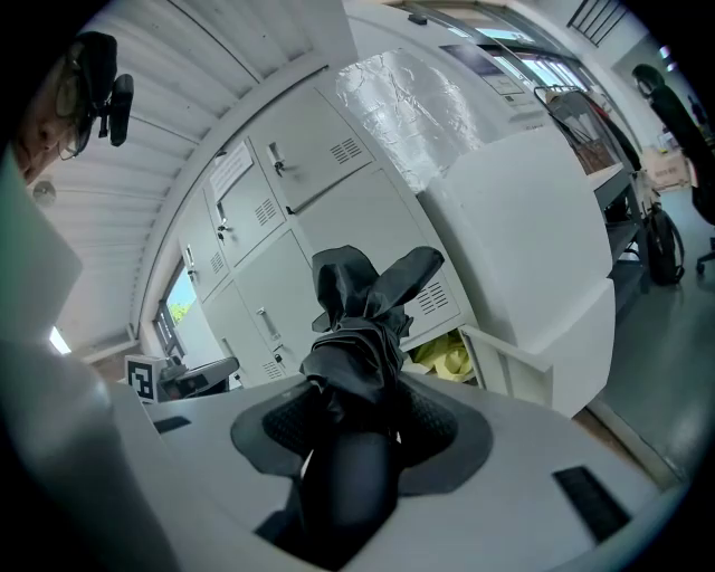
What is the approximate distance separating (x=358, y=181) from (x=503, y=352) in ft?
1.659

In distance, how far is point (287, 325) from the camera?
1.633ft

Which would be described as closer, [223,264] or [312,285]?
[312,285]

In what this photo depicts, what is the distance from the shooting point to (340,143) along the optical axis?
0.388 m

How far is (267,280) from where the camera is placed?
0.490 meters

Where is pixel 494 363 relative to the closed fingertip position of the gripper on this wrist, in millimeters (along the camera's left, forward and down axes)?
(-307, 191, 119)

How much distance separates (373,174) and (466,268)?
1.128 feet

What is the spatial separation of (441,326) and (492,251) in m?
0.222

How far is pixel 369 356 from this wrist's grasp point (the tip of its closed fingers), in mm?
18

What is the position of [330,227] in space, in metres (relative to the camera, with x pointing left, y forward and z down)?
(0.077, 0.426, -0.157)

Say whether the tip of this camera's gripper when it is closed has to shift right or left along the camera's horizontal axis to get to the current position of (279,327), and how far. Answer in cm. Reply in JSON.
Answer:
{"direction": "left", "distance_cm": 25.0}

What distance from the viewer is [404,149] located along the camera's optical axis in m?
0.404

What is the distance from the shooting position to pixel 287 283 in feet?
1.561

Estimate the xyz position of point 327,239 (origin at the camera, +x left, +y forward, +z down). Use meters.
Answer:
(0.084, 0.432, -0.125)

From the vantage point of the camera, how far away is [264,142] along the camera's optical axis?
427 millimetres

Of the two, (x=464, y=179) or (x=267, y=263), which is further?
(x=267, y=263)

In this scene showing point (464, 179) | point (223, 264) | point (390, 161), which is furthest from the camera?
point (223, 264)

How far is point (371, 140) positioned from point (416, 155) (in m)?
0.134

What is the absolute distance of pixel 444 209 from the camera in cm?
37.5

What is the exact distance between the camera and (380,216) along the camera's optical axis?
0.400 metres

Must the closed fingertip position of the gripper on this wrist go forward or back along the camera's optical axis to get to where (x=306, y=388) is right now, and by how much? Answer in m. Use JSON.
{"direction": "back", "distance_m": 0.026}

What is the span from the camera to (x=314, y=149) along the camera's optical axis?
0.400 meters

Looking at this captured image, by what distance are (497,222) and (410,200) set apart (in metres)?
0.212

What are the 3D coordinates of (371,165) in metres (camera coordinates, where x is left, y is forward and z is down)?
(-0.031, 0.385, -0.316)

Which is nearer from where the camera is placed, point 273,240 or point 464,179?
point 464,179

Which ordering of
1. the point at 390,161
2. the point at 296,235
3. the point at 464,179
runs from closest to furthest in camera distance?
the point at 464,179
the point at 390,161
the point at 296,235
